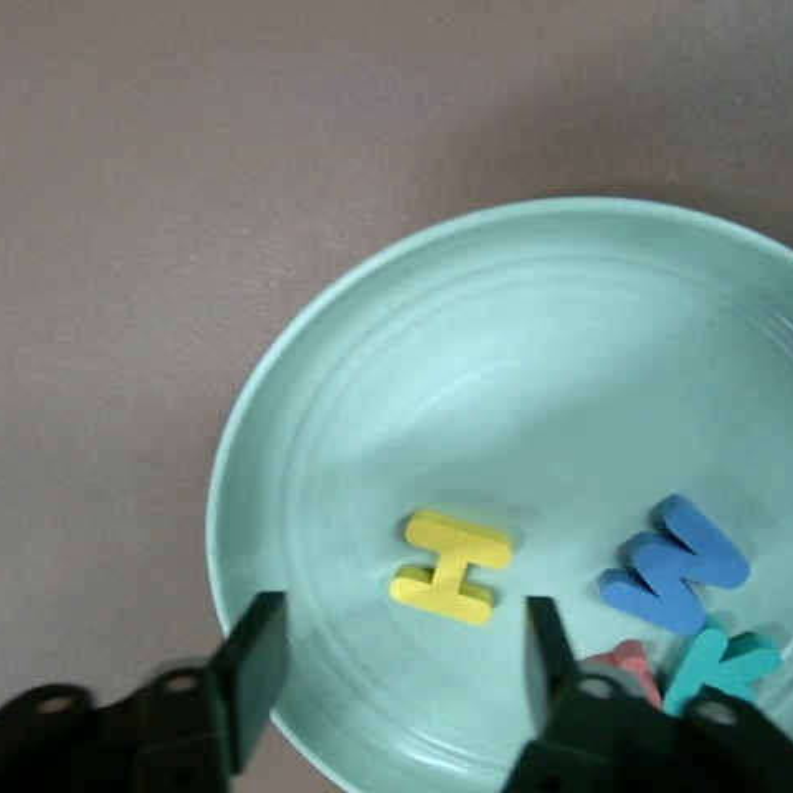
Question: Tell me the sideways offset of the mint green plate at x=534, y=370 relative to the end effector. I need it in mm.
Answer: Something like 35 mm to the right.

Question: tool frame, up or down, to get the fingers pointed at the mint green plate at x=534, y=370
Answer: It's up in the gripper's frame.

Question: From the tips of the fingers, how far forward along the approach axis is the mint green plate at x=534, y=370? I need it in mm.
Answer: Approx. 25 mm.

